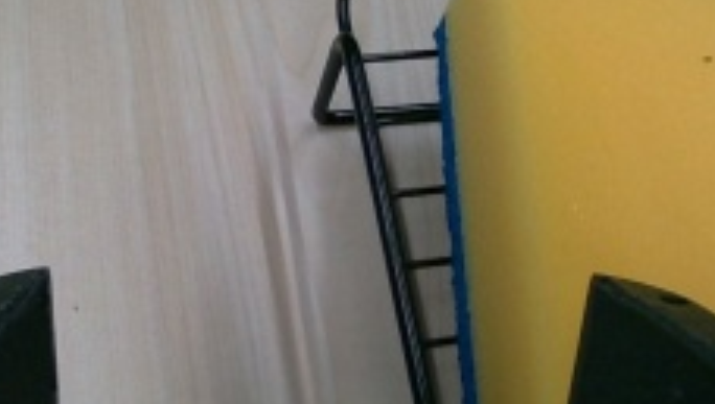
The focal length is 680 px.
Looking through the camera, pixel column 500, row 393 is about 13.4 cm away.
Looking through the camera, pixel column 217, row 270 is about 17.9 cm away.
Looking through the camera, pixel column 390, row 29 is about 22.0 cm away.
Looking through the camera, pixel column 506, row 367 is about 13.3 cm away.
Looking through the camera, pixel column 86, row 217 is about 17.5 cm away.
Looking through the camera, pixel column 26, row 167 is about 17.6 cm away.
